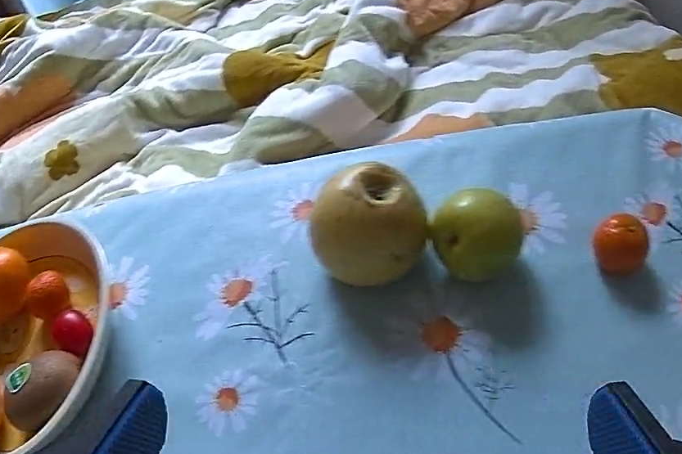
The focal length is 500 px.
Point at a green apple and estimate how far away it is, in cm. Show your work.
Pixel: (477, 232)
Edge pixels: (441, 260), (517, 205)
Size in the image = sqrt((517 - 441)**2 + (260 - 205)**2) = 94 px
Physical size ~ 5.3 cm
Depth = focal length * physical size / size in the image = 500 * 5.3 / 94 = 28.2 cm
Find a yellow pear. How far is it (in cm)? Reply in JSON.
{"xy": [367, 223], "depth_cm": 26.8}
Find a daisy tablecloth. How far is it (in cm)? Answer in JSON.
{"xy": [372, 423], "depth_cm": 25.7}
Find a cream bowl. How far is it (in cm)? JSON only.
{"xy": [90, 259], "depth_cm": 32.3}
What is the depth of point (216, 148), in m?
0.68
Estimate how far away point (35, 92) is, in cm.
74.0
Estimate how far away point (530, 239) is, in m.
0.31
